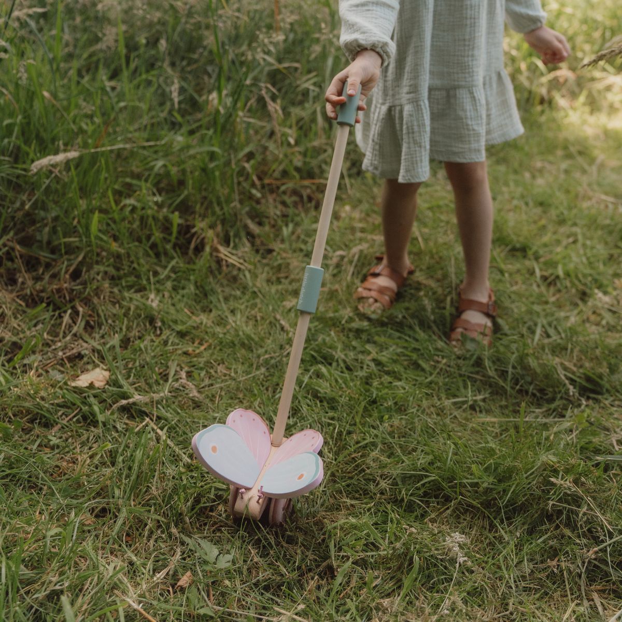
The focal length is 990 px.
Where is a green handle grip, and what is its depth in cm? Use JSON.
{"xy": [348, 108], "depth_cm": 123.5}
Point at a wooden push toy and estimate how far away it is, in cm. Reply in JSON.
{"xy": [245, 431], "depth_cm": 130.9}
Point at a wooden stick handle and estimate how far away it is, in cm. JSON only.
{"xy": [316, 264], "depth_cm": 127.2}
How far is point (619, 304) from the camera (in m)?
1.76
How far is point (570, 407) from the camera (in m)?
1.48
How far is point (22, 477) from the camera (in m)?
1.31
